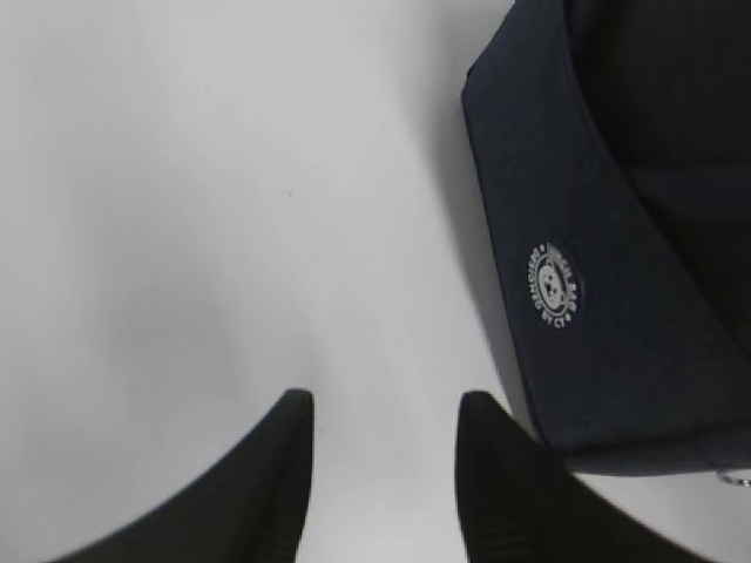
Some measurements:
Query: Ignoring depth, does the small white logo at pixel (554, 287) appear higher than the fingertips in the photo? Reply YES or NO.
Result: YES
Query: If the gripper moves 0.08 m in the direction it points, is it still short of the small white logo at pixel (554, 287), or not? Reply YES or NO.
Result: YES
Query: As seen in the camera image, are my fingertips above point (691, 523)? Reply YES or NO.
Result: YES
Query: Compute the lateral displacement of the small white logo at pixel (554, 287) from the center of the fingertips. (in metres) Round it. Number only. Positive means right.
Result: 0.07
